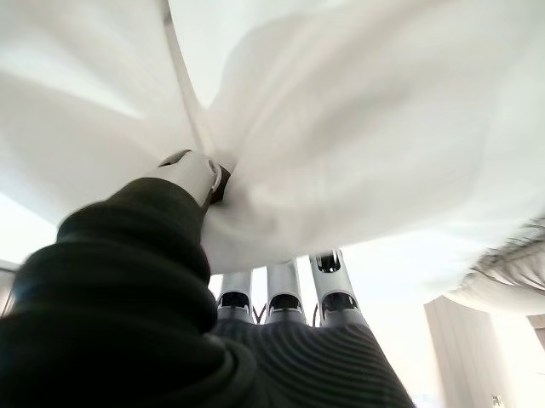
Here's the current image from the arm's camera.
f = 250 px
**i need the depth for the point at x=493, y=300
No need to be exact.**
1043 mm

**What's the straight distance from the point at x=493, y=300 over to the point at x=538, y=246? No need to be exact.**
496 mm

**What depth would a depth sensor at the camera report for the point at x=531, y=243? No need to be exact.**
707 mm

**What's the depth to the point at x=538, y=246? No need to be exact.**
685 mm

